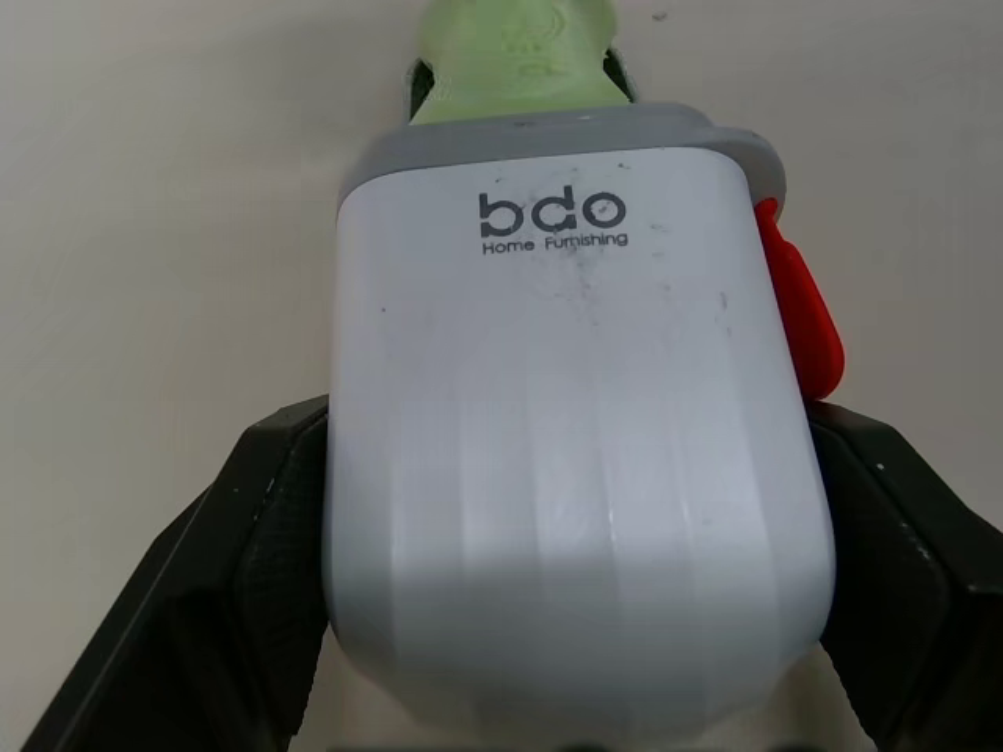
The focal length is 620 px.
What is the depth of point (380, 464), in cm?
6.9
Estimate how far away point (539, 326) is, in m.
0.074
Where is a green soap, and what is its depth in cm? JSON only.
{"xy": [499, 55], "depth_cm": 11.4}
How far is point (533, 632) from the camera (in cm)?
6.3
